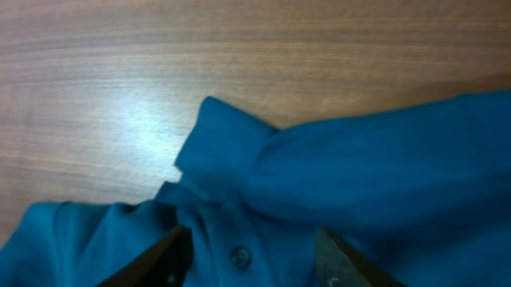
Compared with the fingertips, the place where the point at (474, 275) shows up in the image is lower.
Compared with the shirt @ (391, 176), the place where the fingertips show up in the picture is lower.
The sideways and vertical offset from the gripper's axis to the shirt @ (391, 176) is 105 millimeters to the right and 34 millimeters down.
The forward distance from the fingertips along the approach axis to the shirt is 98 millimeters.
